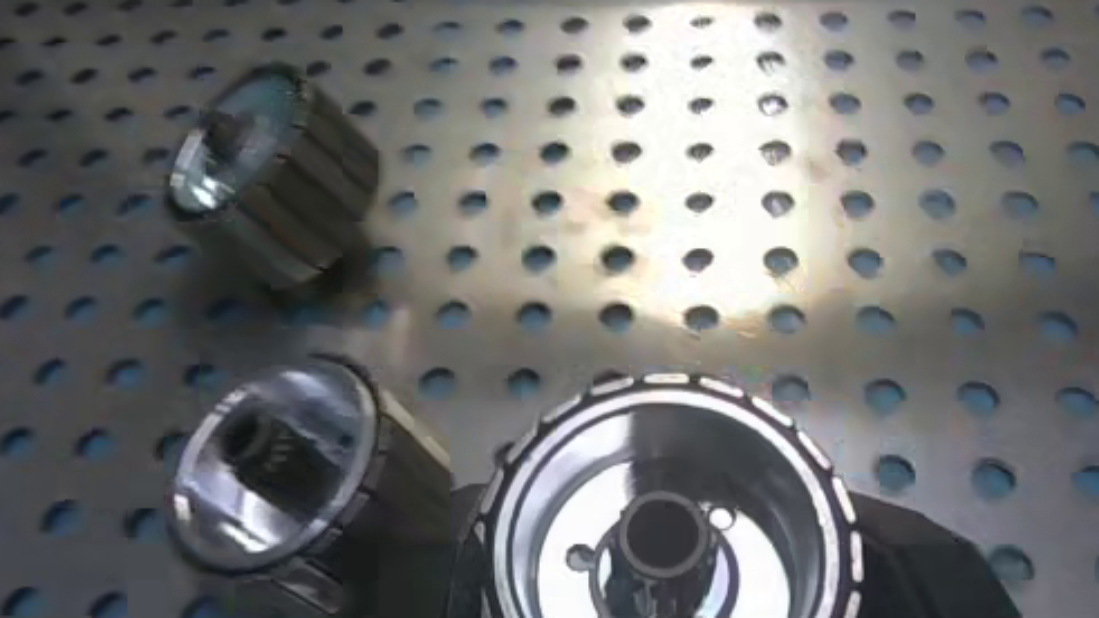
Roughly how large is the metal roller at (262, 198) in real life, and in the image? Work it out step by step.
Real size: about 3.6 cm
Edge pixels: (211, 250), (344, 117)
Size in the image = sqrt((344 - 211)^2 + (250 - 117)^2) = 188 px
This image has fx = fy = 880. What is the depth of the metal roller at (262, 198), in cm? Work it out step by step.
Distance from the camera = focal length * real size / size in the image = 880 * 3.6 / 188 = 16.9 cm
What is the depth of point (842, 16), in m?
0.21
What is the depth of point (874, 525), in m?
0.09
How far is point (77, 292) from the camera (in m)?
0.19
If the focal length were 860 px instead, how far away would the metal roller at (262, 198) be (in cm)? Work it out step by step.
Distance from the camera = focal length * real size / size in the image = 860 * 3.6 / 188 = 16.5 cm
